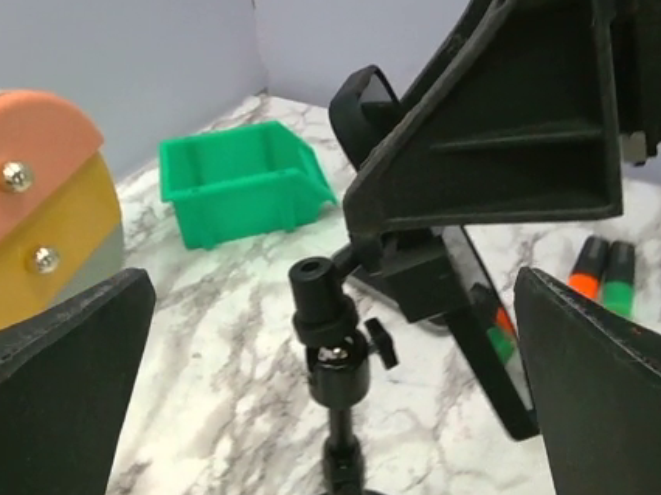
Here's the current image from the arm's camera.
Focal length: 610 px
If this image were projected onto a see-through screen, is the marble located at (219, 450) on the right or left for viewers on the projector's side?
left
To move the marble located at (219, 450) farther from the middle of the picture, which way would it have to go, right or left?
left
